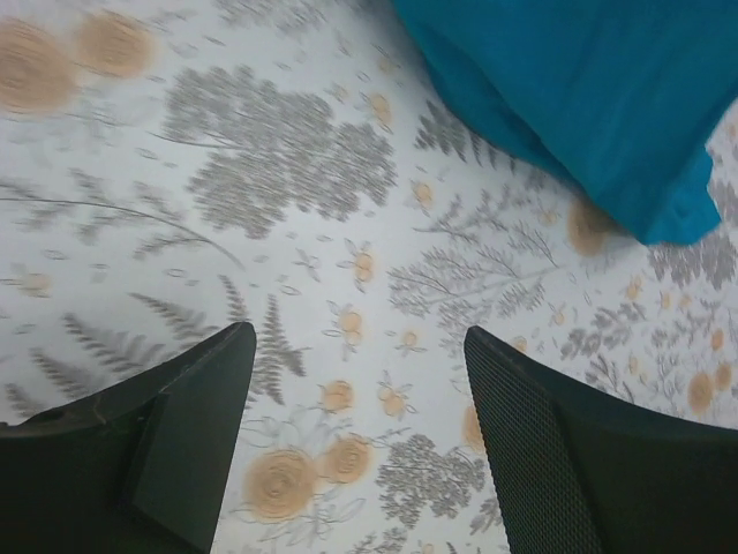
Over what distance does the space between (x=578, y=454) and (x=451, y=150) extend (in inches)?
9.93

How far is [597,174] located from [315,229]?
19.9 cm

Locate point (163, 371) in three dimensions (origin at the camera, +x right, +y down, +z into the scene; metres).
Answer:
(-0.044, 0.020, 0.100)

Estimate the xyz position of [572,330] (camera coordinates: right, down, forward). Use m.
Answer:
(0.164, 0.038, 0.347)

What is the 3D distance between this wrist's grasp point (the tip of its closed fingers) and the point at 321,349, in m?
0.11

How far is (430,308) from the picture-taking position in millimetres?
290

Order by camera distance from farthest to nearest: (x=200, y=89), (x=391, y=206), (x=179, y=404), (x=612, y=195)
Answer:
1. (x=612, y=195)
2. (x=391, y=206)
3. (x=200, y=89)
4. (x=179, y=404)

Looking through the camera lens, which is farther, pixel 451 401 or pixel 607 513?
pixel 451 401

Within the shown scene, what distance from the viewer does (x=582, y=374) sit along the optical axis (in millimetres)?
353

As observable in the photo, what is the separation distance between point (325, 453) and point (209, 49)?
227mm

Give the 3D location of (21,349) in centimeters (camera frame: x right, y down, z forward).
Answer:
(-14.9, 3.0, 19.7)

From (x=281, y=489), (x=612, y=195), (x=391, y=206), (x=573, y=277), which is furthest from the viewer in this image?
(x=573, y=277)

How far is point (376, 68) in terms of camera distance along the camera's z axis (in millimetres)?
270

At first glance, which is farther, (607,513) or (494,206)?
(494,206)

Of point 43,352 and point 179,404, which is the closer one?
point 179,404

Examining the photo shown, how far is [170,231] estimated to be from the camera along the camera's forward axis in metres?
0.22

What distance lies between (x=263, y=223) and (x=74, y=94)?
0.10 metres

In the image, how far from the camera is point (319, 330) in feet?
0.84

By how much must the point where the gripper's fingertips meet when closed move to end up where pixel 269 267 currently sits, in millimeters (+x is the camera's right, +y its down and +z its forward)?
(-47, -26, 95)

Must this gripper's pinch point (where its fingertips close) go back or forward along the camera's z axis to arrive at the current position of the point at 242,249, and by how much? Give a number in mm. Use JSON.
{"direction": "forward", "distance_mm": 88}

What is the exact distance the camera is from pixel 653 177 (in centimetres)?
30.7

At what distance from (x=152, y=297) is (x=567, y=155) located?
0.834ft

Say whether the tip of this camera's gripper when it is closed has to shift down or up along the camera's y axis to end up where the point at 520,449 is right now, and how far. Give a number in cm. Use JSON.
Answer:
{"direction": "down", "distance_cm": 1.8}

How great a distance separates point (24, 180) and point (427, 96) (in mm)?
222

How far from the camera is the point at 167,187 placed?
0.726 feet

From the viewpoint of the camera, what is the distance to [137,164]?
0.22 metres

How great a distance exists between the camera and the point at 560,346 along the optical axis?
341mm
